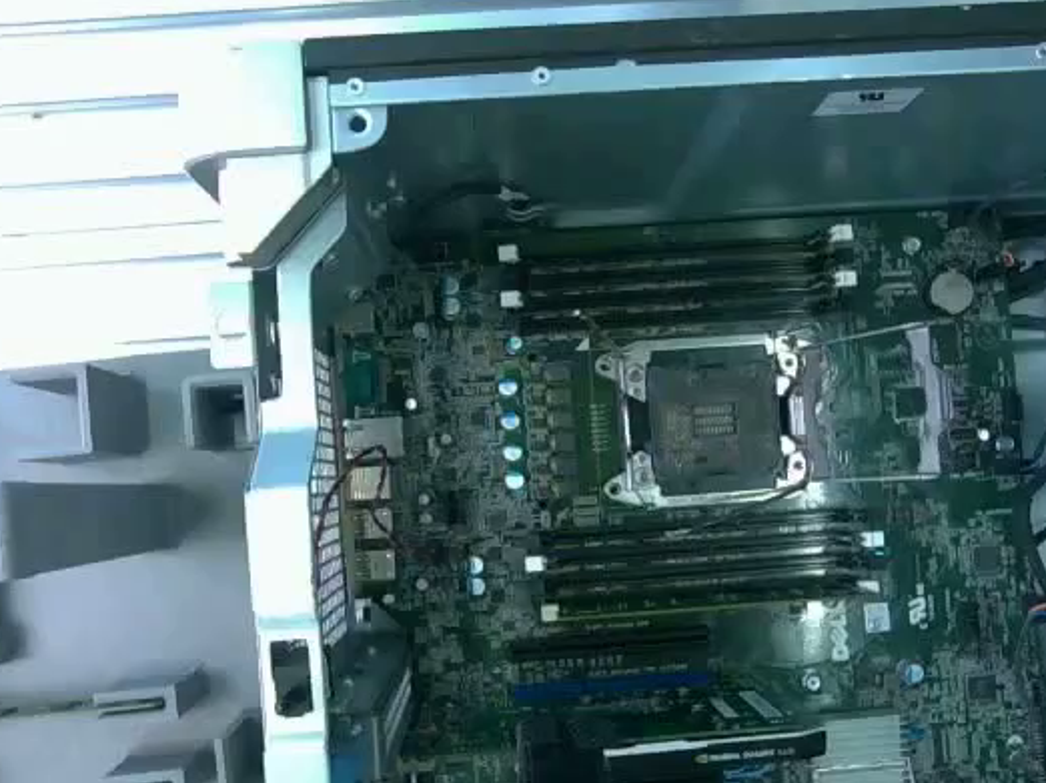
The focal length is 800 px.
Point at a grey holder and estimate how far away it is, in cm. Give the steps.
Location: (107, 399)
Endpoints: (76, 367), (88, 459)
Span in pixels = √((88 − 76)² + (459 − 367)²) = 93 px
True span ≈ 3.9 cm
Distance = focal length × true span / span in pixels = 800 × 3.9 / 93 = 33.5 cm
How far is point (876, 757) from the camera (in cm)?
34.9
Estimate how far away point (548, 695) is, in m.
0.35
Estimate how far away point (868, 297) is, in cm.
36.5
